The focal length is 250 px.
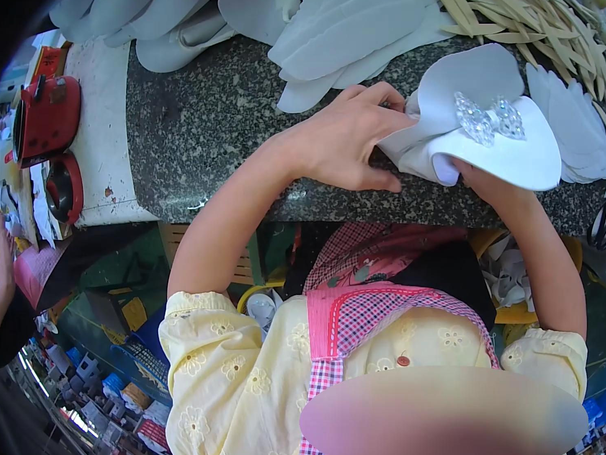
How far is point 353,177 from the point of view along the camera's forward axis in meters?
0.189

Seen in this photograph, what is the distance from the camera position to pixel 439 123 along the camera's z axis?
0.430ft

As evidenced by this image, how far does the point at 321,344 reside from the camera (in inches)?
7.99

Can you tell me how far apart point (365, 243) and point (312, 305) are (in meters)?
0.179

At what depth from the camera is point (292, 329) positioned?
0.238 m

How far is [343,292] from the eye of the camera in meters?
0.271

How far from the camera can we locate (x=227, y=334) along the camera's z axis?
0.697 feet

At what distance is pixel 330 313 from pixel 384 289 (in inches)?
3.15

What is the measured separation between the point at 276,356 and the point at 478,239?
2.421 ft

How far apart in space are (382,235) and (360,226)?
0.132 feet

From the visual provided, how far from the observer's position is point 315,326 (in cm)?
22.2

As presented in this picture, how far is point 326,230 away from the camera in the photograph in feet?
1.388

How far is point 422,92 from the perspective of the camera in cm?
11.9

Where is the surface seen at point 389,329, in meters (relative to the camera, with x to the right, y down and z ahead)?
(0.088, 0.106, 0.234)

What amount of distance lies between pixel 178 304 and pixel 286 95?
226 millimetres

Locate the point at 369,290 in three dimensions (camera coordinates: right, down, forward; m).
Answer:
(0.075, 0.072, 0.273)

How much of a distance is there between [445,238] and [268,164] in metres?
0.331

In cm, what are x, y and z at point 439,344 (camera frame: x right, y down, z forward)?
(12.7, 11.0, 19.2)
